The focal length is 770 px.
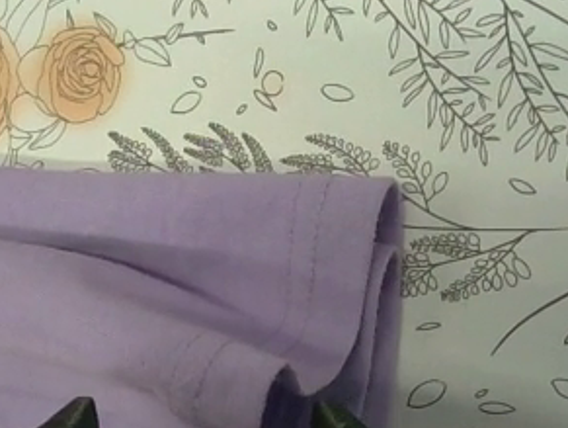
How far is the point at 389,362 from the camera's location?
0.178 meters

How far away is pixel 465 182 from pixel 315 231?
35 mm

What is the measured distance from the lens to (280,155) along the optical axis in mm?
191

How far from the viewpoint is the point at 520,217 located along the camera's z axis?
0.172m

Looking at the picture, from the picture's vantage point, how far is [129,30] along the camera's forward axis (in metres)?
0.207

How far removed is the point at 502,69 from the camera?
0.176 meters

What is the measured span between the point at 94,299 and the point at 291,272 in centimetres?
4.5

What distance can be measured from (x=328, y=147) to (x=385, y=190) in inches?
0.93

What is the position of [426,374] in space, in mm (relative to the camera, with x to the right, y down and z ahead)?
(32, 37, 176)

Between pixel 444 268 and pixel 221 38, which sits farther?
pixel 221 38

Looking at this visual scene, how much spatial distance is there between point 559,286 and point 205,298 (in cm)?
7.7

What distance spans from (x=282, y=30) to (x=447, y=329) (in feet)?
0.267

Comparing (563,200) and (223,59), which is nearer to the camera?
(563,200)

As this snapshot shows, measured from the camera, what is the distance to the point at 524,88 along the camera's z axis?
17.4cm

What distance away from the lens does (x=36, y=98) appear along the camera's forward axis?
216 millimetres

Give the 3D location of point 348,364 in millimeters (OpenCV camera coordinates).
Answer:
(14, 33, 167)

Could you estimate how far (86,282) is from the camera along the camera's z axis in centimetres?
17.5

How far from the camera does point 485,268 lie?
0.174m

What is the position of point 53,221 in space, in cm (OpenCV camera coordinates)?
(-5.8, 0.2, 19.2)

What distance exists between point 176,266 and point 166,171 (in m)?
0.031
